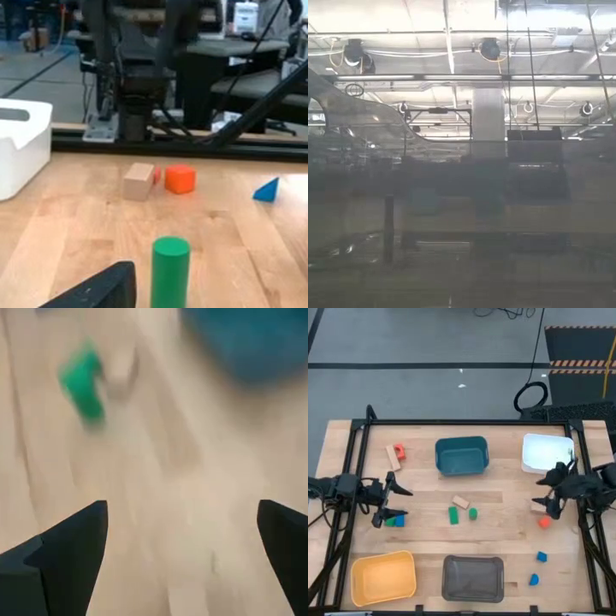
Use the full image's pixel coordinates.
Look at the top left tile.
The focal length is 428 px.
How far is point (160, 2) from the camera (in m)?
0.47
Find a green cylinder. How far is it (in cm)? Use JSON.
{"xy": [170, 275], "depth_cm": 32.7}
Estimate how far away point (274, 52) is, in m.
1.26
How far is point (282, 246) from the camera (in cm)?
47.1
